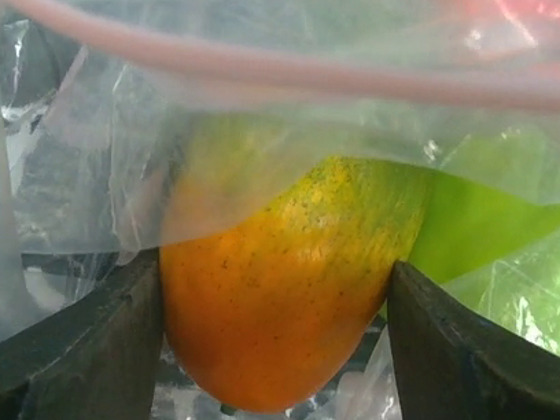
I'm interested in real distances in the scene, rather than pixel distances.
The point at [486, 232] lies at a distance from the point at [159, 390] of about 98 millimeters.
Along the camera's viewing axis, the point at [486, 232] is 143 millimeters out.
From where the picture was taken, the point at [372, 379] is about 210 millimeters away.
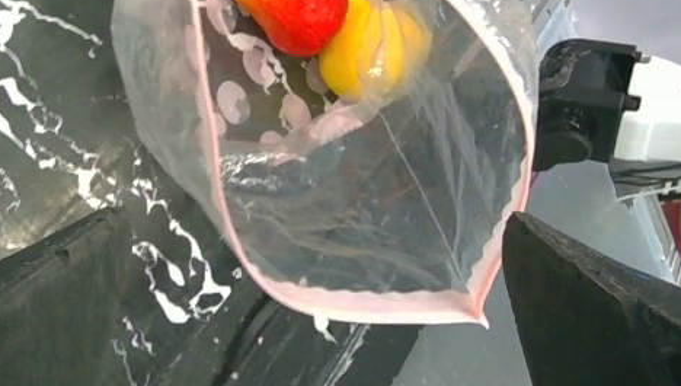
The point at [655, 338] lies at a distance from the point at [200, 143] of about 150 millimeters.
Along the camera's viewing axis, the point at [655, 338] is 84 millimeters out.
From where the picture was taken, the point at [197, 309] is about 361 millimeters away.
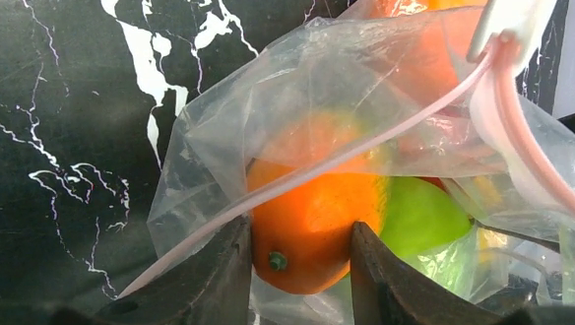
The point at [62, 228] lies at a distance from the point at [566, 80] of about 625 millimeters.
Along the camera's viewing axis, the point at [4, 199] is 140 millimeters out.
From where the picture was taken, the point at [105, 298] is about 169 millimeters away.
